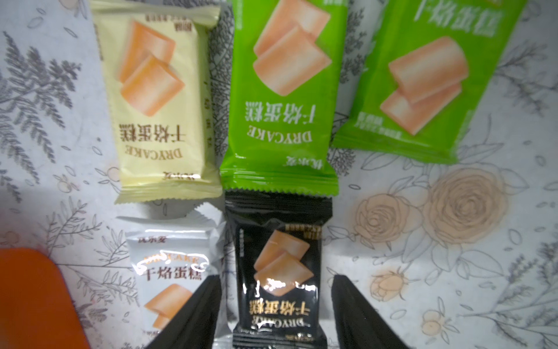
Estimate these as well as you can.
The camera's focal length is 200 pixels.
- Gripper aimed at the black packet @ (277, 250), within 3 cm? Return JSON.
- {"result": true}
